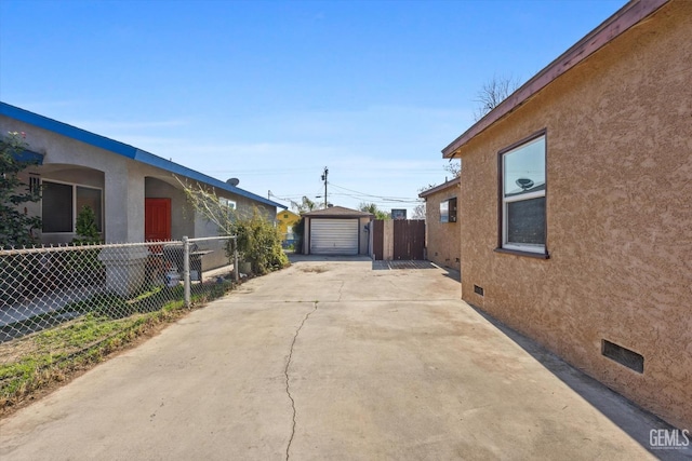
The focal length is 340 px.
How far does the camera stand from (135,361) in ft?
12.4

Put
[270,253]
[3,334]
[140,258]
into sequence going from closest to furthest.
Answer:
[3,334]
[140,258]
[270,253]

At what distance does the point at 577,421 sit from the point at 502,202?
352cm

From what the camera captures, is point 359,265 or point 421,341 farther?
point 359,265

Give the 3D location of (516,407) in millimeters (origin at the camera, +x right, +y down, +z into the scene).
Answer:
(1383, 1440, 2727)

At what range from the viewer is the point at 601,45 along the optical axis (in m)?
2.93

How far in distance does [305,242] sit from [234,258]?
32.5 ft

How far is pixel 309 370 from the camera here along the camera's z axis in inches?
137

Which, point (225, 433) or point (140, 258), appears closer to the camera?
point (225, 433)

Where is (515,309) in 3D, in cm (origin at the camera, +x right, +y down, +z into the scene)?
(247, 115, 491)

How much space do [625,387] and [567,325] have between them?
34.4 inches

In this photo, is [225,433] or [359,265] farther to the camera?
[359,265]

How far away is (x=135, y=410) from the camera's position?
8.84 feet

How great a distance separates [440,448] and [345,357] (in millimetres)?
1744

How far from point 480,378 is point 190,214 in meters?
9.42

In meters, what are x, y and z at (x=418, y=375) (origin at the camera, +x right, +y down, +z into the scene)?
(0.73, 1.45, 3.35)

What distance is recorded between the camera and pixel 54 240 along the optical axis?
26.5 feet

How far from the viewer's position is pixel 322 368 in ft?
11.6

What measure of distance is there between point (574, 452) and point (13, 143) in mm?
9054

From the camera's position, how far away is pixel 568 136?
372cm

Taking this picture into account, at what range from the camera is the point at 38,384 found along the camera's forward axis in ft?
10.2

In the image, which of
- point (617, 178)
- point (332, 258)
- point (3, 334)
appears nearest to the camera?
point (617, 178)

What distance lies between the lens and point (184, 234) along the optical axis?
10.3m
